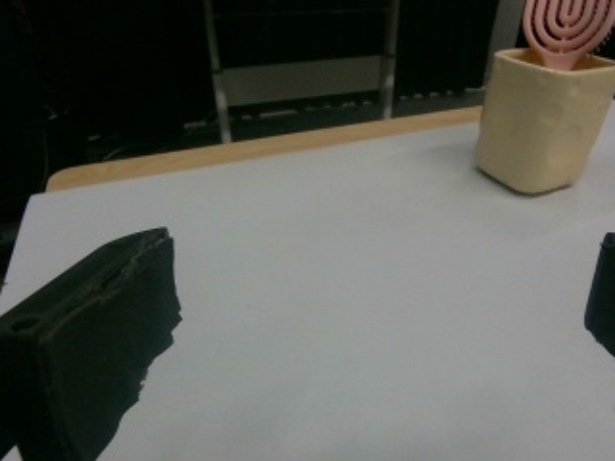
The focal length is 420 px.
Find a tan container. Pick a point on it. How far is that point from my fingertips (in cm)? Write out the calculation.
Where the fingertips would meet: pixel (380, 255), depth ≈ 11.2 cm
Tan container: pixel (546, 104), depth ≈ 32.7 cm
Ahead = object depth - fingertip depth = 32.7 - 11.2 = 21.5 cm
Right of the fingertips ≈ 15.2 cm
Down from the fingertips ≈ -10.6 cm
Distance = √(ahead² + right² + down²) = √(21.5² + 15.2² + (-10.6)²) = 28.4 cm
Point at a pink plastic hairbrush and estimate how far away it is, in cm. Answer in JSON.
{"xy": [567, 24], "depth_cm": 35.0}
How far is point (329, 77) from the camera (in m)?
1.790
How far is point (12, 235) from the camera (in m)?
1.198
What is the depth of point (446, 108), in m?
2.215
